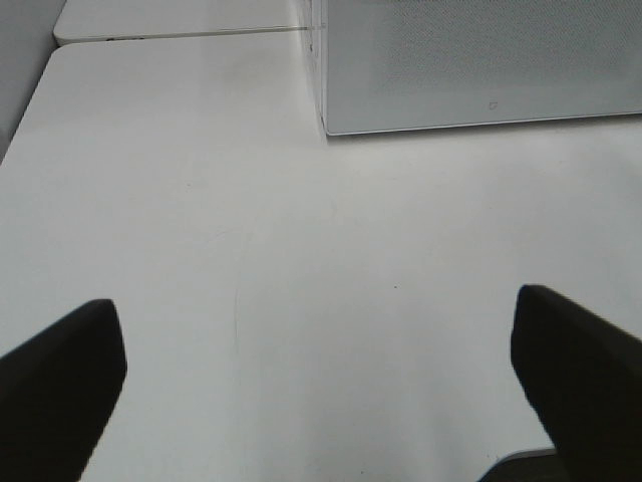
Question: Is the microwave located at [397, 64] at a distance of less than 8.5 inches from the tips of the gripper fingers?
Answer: No.

